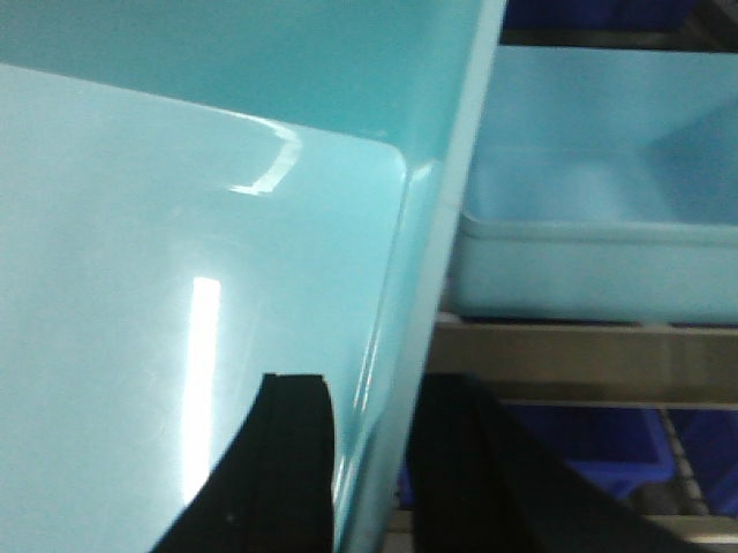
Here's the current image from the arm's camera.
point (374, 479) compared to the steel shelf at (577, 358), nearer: Point (374, 479).
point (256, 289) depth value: 18.5 centimetres.
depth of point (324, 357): 17.8 centimetres.
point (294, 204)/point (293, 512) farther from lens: Point (294, 204).
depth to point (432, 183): 12.7 centimetres.
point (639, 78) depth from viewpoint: 52.8 centimetres.
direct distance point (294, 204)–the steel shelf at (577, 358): 28.1 centimetres.
